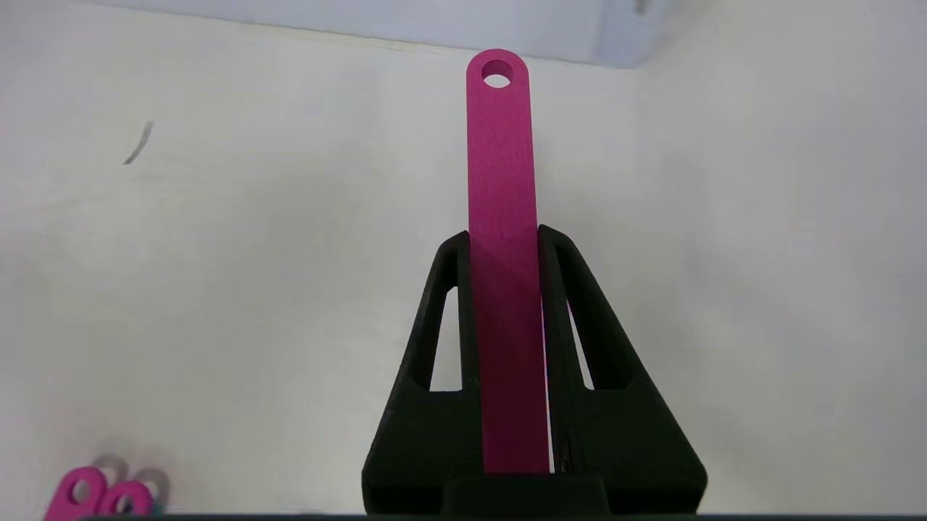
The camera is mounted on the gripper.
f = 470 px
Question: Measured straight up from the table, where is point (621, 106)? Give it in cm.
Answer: 0.0

